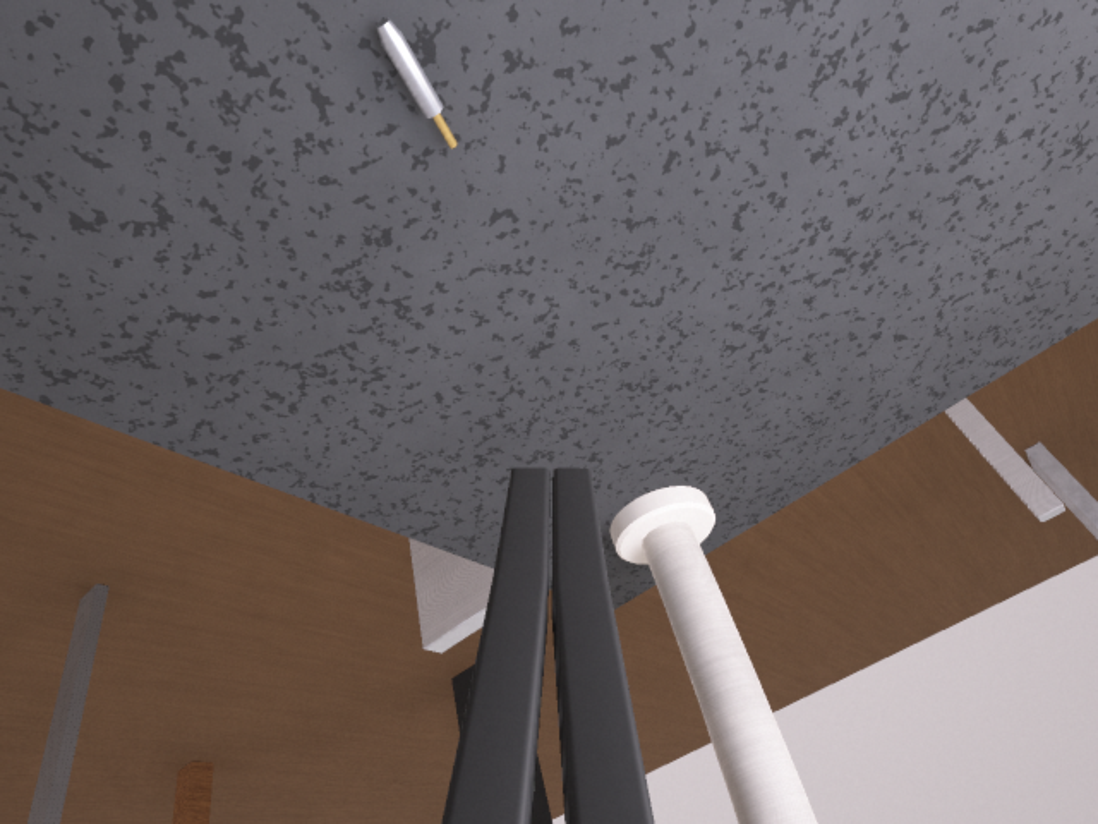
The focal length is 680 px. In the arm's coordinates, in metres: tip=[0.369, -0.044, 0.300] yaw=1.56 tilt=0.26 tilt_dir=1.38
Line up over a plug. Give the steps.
Plug: pixel (414, 76)
Where the gripper would land: (421, 71)
Offset right in the image ≈ -0.003 m
Offset up in the image ≈ -0.001 m
Image right, in the arm's axes = (cos(yaw), sin(yaw)) = (cos(1.56), sin(1.56)) = (0.011, 1.000)
Image up, in the arm's axes = (-sin(yaw), cos(yaw)) = (-1.000, 0.011)
Move = offset right × image right + offset up × image up = -0.003 × (0.011, 1.000) + (-0.001) × (-1.000, 0.011) = (0.001, -0.003) m
Goal = tip + move = (0.369, -0.044) + (0.001, -0.003) = (0.370, -0.047) m
Length of the move = √(0.001² + (-0.003)²) = 0.003 m
Lined up already (within 0.02 m)? 0.003 < 0.02, so yes
